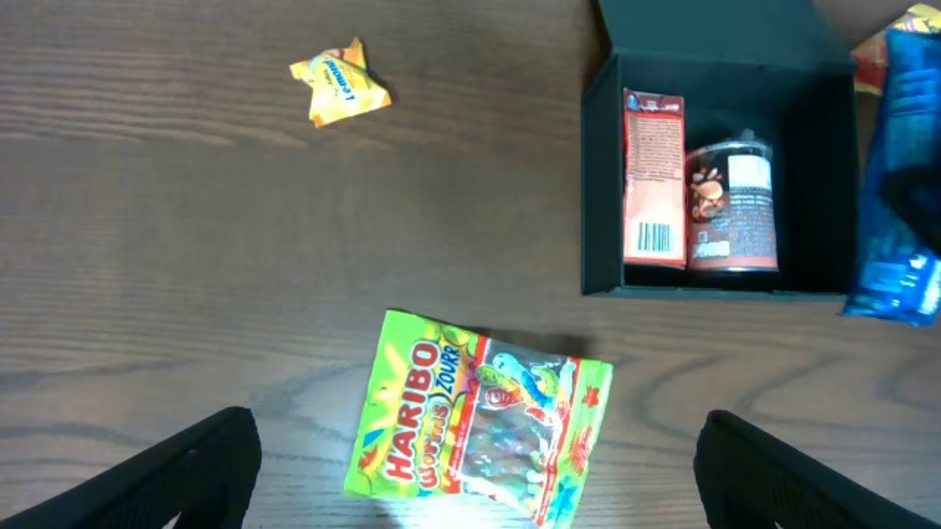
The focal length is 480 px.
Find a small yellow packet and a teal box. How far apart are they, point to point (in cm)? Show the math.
Small yellow packet: pixel (350, 94), depth ≈ 38.0 cm
Teal box: pixel (746, 56), depth ≈ 37.0 cm
Difference in the image plane ≈ 31.3 cm
Depth difference = 38.0 - 37.0 = 1.0 cm
Total distance = √(difference in the image plane² + depth difference²) = √(31.3² + 1.0²) = 31.3 cm
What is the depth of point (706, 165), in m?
0.384
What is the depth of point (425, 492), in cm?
35.9
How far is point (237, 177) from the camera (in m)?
0.401
